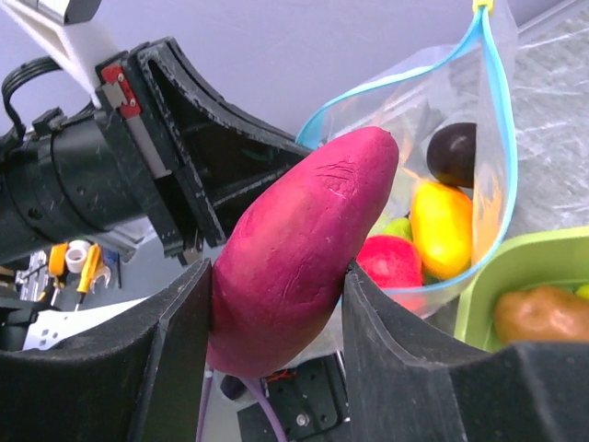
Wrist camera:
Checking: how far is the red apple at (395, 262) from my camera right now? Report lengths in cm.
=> 29.9 centimetres
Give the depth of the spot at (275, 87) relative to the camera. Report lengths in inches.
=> 21.2 inches
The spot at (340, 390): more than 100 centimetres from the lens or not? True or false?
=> false
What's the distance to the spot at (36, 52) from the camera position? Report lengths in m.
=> 0.438 metres
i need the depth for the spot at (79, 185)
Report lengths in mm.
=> 185 millimetres
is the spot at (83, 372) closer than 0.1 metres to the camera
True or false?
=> true
